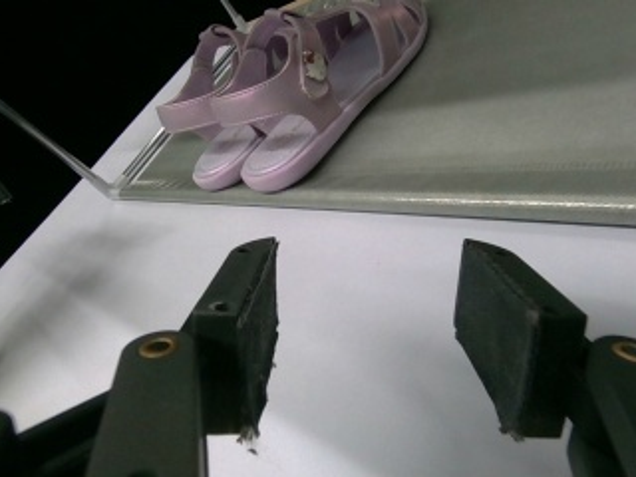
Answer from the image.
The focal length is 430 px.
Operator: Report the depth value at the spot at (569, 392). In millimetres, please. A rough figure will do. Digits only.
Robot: 70
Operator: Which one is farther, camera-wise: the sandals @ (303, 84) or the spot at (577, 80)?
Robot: sandals @ (303, 84)
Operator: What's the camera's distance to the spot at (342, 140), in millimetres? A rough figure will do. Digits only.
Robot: 258
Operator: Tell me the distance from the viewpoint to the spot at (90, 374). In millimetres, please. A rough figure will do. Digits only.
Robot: 270
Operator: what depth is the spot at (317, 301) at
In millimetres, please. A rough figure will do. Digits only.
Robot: 192
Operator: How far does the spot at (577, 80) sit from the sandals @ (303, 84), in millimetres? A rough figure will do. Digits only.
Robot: 124
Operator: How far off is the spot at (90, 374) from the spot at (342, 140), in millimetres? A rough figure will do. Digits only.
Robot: 213
